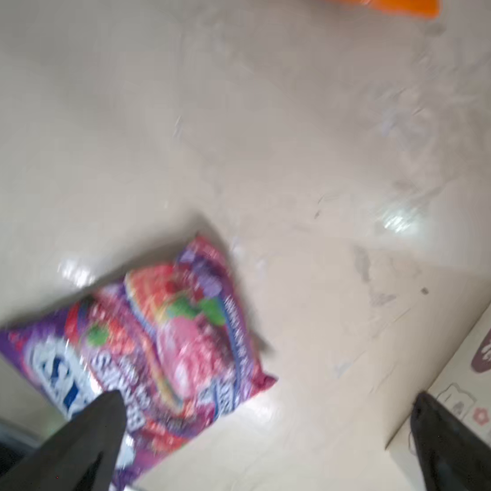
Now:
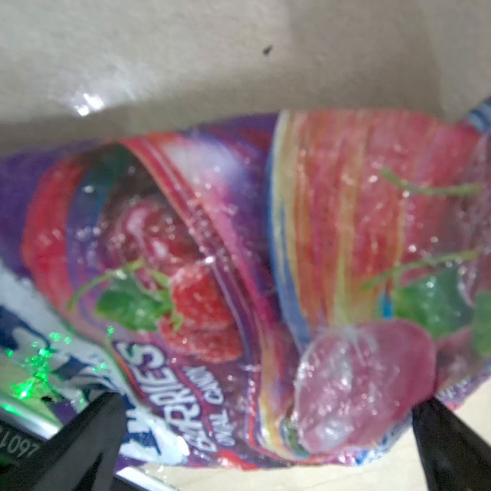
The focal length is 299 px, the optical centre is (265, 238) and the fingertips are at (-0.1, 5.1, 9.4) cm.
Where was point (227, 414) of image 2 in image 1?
[142, 386]
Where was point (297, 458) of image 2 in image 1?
[179, 408]
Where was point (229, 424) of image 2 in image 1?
[145, 394]
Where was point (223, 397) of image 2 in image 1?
[138, 375]
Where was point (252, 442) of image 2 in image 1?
[158, 404]
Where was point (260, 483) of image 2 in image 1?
[207, 476]
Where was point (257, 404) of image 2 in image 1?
[151, 373]
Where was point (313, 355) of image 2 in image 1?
[160, 341]
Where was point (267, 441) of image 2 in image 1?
[163, 398]
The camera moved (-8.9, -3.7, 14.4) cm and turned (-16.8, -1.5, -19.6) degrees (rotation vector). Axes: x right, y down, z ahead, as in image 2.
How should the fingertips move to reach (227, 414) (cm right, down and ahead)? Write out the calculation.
Same point in image 1: (142, 386)
Lens distortion: small
Without the rotation = (142, 386) rotated by (16.8, 1.5, 19.6) degrees = (135, 246)
Shift in y = 246 - 414 = -168 px
Pixels from centre = 246 - 238 = 8 px
Depth = (focal length · move down - pixels from centre · move ahead) / shift = (299 · (-3.7) - 8 · 14.4) / (-168) = (-1106.3 - 115.2) / (-168) = -1221.5 / (-168) = 7.3 cm
Right of the camera ≈ -0.9 cm
Down from the camera ≈ 4.0 cm
From the fingertips = (right, down, depth) - fingertips = (-0.9, 4.0, 7.3) - (-0.1, 5.1, 9.4) = (-0.8, -1.1, -2.1) cm
Would the fingertips close on that exact spot? no
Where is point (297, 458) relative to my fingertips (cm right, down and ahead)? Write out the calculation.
Same point in image 1: (179, 408)
Lens distortion: small
Without the rotation = (179, 408) rotated by (16.8, 1.5, 19.6) degrees = (162, 275)
Shift in y = 275 - 458 = -183 px
Pixels from centre = 275 - 238 = 37 px
Depth = (focal length · move down - pixels from centre · move ahead) / shift = (299 · (-3.7) - 37 · 14.4) / (-183) = (-1106.3 - 532.8) / (-183) = -1639.1 / (-183) = 9.0 cm
Right of the camera ≈ 1.0 cm
Down from the camera ≈ 6.2 cm
From the fingertips = (right, down, depth) - fingertips = (1.0, 6.2, 9.0) - (-0.1, 5.1, 9.4) = (1.1, 1.1, -0.4) cm
Would the fingertips close on that exact spot? yes
